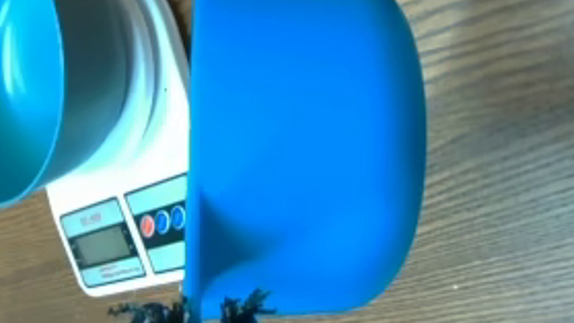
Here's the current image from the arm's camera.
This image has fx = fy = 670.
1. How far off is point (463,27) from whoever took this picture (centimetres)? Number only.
31.2
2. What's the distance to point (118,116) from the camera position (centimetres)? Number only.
37.9
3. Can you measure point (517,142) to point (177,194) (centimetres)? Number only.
19.3
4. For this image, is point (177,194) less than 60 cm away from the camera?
Yes.
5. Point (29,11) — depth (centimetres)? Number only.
41.8
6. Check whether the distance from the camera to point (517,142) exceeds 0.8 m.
No.
